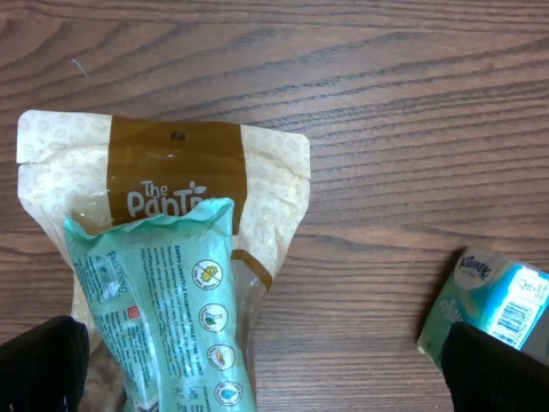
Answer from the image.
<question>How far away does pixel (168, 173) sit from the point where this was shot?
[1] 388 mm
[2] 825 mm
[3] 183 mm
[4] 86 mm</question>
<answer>[3]</answer>
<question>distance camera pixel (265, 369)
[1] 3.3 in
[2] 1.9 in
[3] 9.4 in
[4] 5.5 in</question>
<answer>[3]</answer>
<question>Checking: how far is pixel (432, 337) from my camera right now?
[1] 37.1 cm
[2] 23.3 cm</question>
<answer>[2]</answer>
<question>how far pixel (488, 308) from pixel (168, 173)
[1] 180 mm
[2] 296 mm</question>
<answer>[1]</answer>
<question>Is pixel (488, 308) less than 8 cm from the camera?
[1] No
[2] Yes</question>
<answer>[1]</answer>
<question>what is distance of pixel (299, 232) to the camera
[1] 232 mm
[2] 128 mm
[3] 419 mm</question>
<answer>[1]</answer>
